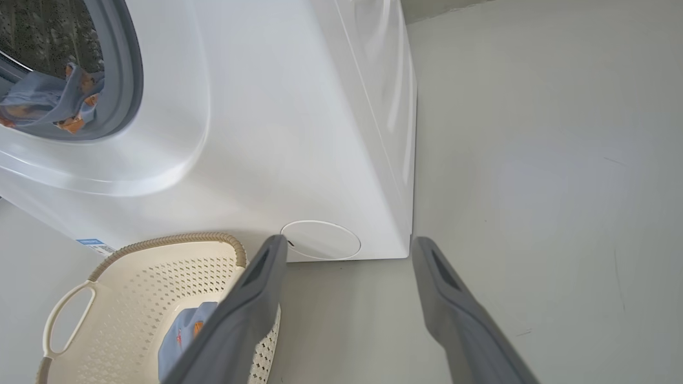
Input: Tell me the distance from the viewpoint to the point at (241, 195). [cm] Round it.
Output: About 37 cm.
Input: nearer the camera? the point at (176, 1) or the point at (67, 13)
Output: Should be the point at (176, 1).
Input: closer to camera: the point at (570, 57) or the point at (355, 264)?
Output: The point at (355, 264) is closer to the camera.
Input: Estimate the camera's range to the point at (623, 47). [cm] Round it.
Output: Looks like 54 cm.
